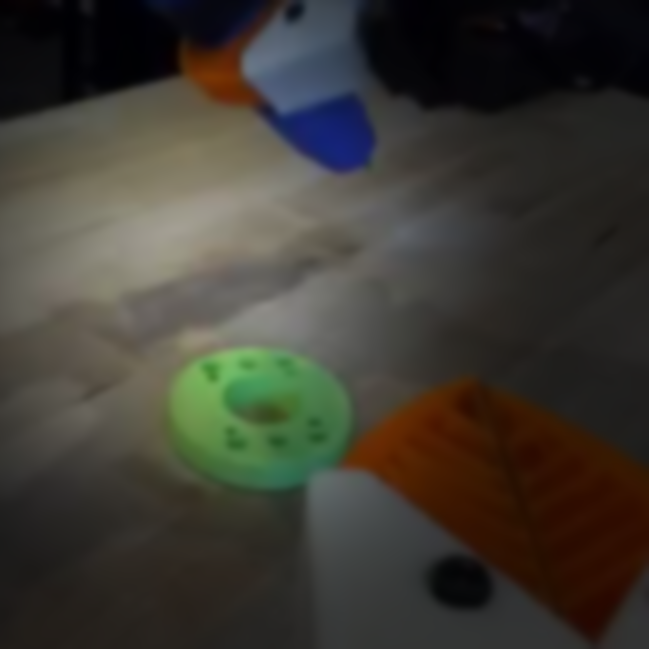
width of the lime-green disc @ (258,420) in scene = 8.8 cm
